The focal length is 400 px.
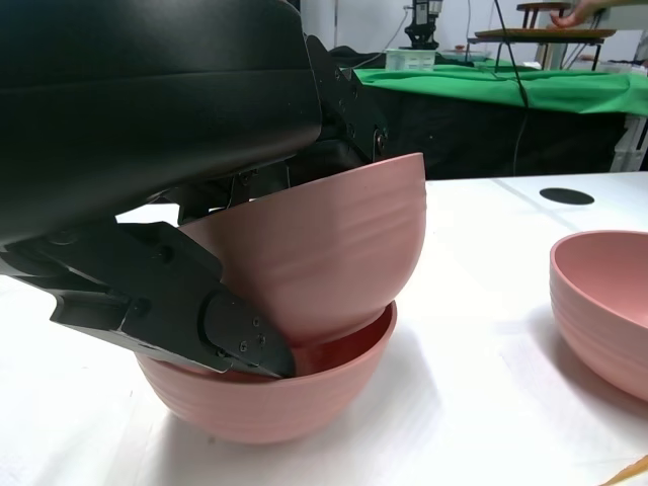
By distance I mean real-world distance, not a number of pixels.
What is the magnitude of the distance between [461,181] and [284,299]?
46.4 centimetres

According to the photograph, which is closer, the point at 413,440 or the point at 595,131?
the point at 413,440

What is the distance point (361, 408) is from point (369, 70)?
85.2 centimetres

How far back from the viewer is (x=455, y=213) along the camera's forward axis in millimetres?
436

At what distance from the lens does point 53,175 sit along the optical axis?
2.12 inches

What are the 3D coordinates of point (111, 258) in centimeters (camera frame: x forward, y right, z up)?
(7.5, -4.1, -0.3)

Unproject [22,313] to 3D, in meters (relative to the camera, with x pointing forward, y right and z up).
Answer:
(0.275, -0.212, -0.049)

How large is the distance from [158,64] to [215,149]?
0.050 feet

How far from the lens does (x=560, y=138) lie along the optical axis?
84.3cm

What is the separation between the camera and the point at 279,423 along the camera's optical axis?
0.142 meters

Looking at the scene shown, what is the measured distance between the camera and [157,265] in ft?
0.278

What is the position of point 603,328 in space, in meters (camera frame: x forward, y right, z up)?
(0.180, 0.125, -0.039)

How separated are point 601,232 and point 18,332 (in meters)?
0.374

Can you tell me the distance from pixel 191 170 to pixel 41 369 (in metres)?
0.227

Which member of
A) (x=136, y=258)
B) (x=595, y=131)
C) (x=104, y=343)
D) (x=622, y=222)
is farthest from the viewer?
(x=595, y=131)

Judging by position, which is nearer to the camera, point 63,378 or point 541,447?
point 541,447

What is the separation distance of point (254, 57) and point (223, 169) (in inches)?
0.85

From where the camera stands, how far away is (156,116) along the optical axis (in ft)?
0.200

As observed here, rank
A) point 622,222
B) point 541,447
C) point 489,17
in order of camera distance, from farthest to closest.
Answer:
point 489,17
point 622,222
point 541,447

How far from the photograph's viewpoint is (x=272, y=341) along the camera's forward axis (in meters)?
0.120

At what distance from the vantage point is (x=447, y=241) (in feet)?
1.225

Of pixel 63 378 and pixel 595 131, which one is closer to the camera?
pixel 63 378

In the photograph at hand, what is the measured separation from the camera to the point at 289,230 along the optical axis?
11.1 cm
